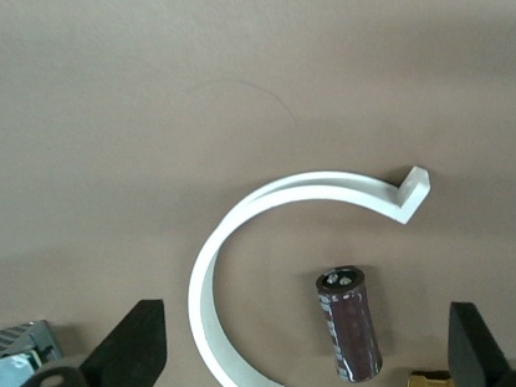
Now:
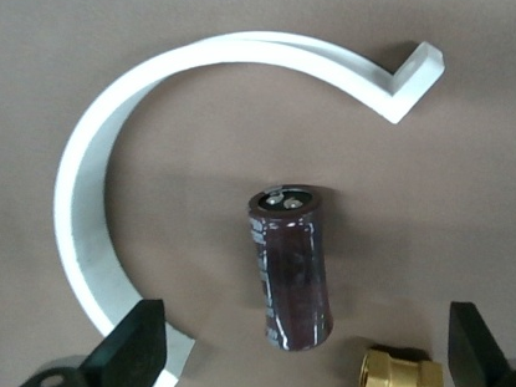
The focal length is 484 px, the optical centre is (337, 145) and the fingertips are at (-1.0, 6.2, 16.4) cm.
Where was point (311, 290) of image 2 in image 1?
[365, 337]
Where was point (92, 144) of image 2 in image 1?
[210, 264]
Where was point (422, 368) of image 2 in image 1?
[449, 384]
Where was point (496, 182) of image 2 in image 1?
[479, 247]
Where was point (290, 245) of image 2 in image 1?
[347, 309]
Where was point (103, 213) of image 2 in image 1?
[213, 304]
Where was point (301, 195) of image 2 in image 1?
[349, 274]
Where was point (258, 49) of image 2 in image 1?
[307, 189]
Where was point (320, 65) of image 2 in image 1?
[349, 193]
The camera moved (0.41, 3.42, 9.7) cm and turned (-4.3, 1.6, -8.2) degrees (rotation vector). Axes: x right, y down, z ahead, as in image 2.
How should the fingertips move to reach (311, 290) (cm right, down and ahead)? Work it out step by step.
In image 1: (365, 337)
Lens distortion: small
Without the rotation = (365, 337) rotated by (4.3, -1.6, 8.2) degrees = (327, 297)
Disparity in x = 327 - 311 = 16 px
Pixels from centre = 327 - 337 = -10 px
Depth = (focal length * move right - pixels from centre * move ahead) / disparity = (484 * 0.41 - (-10) * 9.7) / 16 = (198.44 - (-97)) / 16 = 295.44 / 16 = 18.5 cm
Right of the camera = (x - centre x) * depth / focal length = (311 - 337) * 18.5 / 484 = -1.0 cm
Down from the camera = (y - centre y) * depth / focal length = (290 - 145) * 18.5 / 484 = 5.5 cm
Offset = (right, down, depth) - fingertips = (-1.0, 5.5, 18.5) - (-1.0, 6.2, 16.4) = (0.0, -0.7, 2.1) cm
Between the fingers? no
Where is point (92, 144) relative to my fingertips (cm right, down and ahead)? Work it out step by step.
In image 1: (210, 264)
Lens distortion: small
Without the rotation = (210, 264) rotated by (4.3, -1.6, 8.2) degrees = (184, 207)
Disparity in x = 184 - 92 = 92 px
Pixels from centre = 184 - 337 = -153 px
Depth = (focal length * move right - pixels from centre * move ahead) / disparity = (484 * 0.41 - (-153) * 9.7) / 92 = (198.44 - (-1484.1)) / 92 = 1682.54 / 92 = 18.3 cm
Right of the camera = (x - centre x) * depth / focal length = (92 - 337) * 18.3 / 484 = -9.3 cm
Down from the camera = (y - centre y) * depth / focal length = (144 - 145) * 18.3 / 484 = 0.0 cm
Offset = (right, down, depth) - fingertips = (-9.3, 0.0, 18.3) - (-1.0, 6.2, 16.4) = (-8.3, -6.2, 1.9) cm
Between the fingers? no
